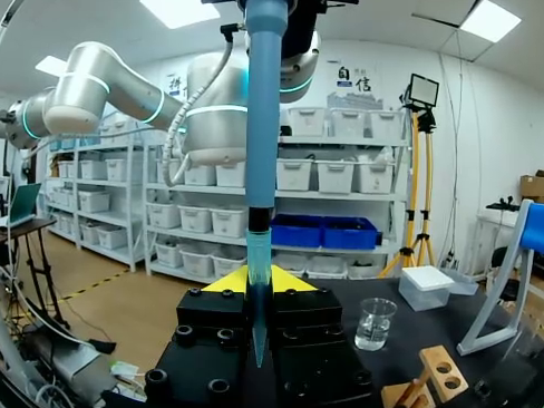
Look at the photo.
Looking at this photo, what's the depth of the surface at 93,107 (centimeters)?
31.3 centimeters.
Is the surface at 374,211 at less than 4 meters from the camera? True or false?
True.
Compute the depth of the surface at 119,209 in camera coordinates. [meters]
2.711 meters.
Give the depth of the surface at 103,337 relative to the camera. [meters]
1.052 meters.
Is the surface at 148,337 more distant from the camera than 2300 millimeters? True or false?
False.
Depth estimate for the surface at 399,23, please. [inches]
61.3 inches.
